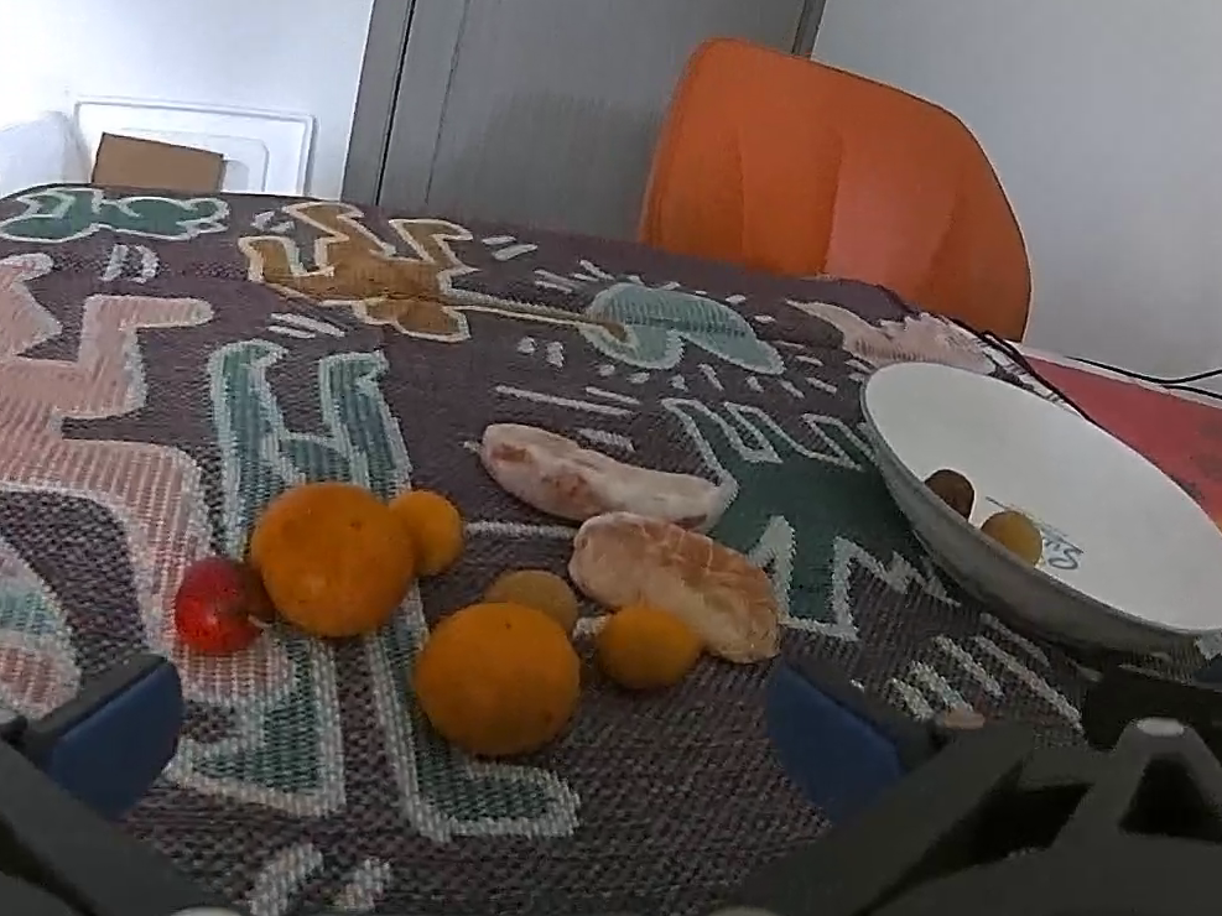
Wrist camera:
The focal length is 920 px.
the red fruit breadth (centimeters) ... 2.3
farther of the red fruit and the white bowl ... white bowl
